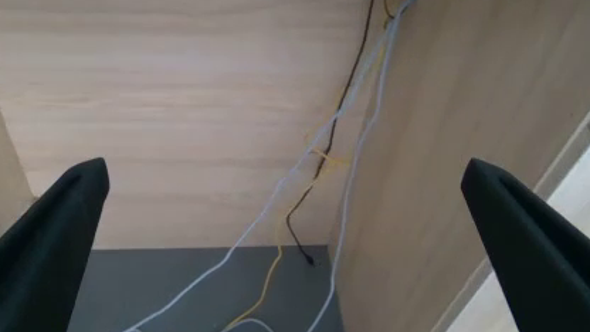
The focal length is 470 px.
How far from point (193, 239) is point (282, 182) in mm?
299

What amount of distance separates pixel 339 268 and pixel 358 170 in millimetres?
274

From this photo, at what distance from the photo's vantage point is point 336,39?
2.915 ft

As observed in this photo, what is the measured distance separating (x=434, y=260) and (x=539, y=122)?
0.282 metres

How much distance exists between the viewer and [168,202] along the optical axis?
1.114m

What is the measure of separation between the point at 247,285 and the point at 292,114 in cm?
45.7

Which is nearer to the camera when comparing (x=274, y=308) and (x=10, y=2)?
(x=10, y=2)

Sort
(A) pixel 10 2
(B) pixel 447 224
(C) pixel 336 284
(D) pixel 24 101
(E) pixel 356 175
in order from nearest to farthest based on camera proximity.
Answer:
(B) pixel 447 224, (A) pixel 10 2, (D) pixel 24 101, (E) pixel 356 175, (C) pixel 336 284

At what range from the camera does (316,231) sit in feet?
4.099

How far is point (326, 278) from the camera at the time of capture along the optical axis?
121.6cm

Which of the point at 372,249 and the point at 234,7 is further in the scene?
the point at 372,249

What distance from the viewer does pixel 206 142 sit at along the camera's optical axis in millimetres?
1010

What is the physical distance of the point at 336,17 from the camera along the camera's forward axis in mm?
860

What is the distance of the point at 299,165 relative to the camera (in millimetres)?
1080

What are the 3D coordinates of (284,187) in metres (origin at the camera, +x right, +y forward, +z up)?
(-0.025, 1.129, -0.054)

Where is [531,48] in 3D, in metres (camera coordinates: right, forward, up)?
(0.247, 0.536, 0.122)

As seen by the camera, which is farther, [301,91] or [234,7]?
[301,91]

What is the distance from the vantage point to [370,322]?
3.217 feet

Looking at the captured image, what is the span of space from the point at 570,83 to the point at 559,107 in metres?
0.024

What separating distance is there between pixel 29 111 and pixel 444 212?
0.771 meters

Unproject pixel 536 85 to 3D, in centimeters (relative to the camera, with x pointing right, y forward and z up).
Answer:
(24.9, 52.6, 8.2)

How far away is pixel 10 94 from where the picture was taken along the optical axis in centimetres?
86.7

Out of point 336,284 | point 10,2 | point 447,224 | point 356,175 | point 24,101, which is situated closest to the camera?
point 447,224
